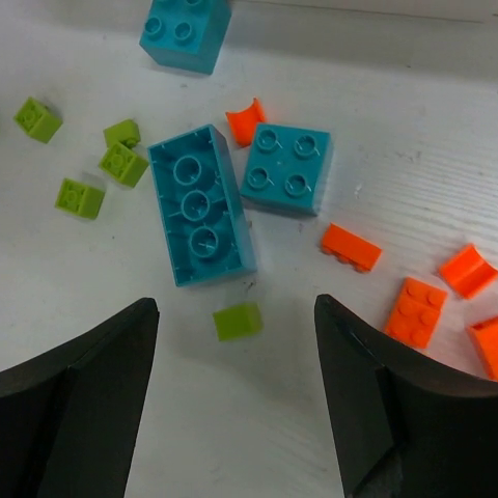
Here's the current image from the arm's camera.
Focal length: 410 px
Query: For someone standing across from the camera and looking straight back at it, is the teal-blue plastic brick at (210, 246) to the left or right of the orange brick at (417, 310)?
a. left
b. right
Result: b
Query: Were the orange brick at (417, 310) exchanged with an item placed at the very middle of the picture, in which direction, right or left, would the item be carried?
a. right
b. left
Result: a
